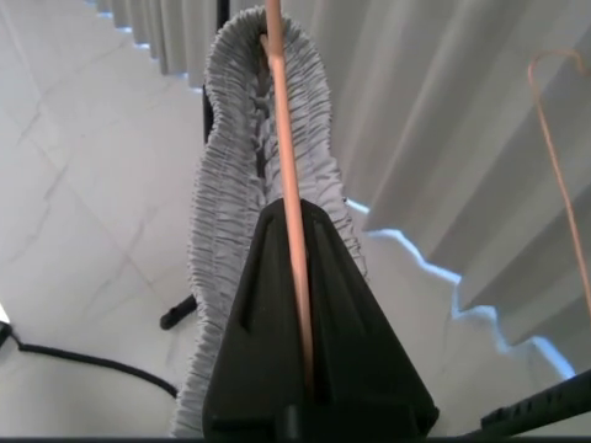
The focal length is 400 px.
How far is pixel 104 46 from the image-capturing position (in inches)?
81.08

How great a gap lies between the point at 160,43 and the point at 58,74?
53.1cm

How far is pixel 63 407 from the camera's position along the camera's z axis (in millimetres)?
985

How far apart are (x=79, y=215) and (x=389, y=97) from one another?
44.35 inches

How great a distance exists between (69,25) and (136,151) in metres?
1.167

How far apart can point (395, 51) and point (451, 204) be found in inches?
19.28

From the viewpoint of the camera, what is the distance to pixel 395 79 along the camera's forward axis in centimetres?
118.6

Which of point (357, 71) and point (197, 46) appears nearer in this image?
point (357, 71)

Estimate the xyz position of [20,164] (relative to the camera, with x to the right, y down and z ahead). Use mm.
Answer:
(-1086, -227, 1466)

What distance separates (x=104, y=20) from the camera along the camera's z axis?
2218 mm

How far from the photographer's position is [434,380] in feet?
3.943

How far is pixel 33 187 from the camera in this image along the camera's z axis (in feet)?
4.613

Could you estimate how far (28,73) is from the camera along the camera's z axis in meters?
1.823

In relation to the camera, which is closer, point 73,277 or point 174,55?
point 73,277

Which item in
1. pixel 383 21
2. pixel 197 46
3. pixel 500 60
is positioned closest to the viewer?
pixel 500 60

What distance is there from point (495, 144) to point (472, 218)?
0.831ft

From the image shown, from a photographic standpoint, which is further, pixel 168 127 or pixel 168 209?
pixel 168 127

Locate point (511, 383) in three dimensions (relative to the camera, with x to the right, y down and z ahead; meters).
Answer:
(0.640, 0.483, 1.238)

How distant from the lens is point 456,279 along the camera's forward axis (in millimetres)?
1429

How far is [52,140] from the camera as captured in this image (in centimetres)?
157.0

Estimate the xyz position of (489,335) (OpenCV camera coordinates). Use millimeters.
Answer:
(618, 366, 1331)

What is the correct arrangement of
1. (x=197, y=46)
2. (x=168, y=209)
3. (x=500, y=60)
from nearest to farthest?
(x=500, y=60) → (x=168, y=209) → (x=197, y=46)

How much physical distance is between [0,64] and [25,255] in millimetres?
1215
